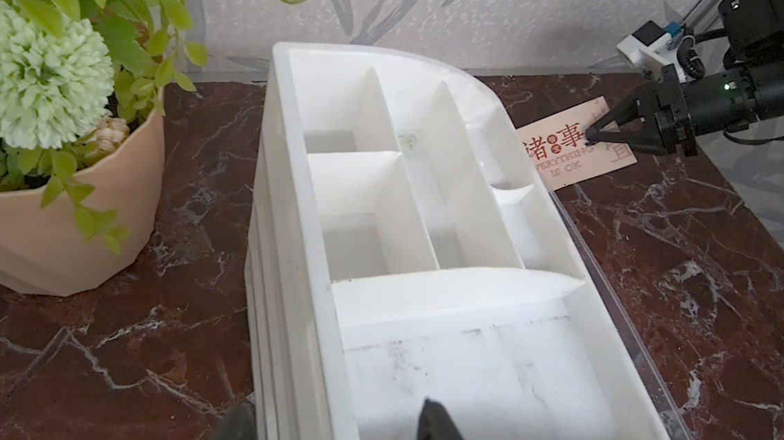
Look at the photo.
Suppose the image is mirrored across its vertical midline. Is the flower pot at (17, 240) then left or right of centre?

right

To move the flower pot at (17, 240) toward the frame edge it is already nearest, should the wrist yaw left or right?

right

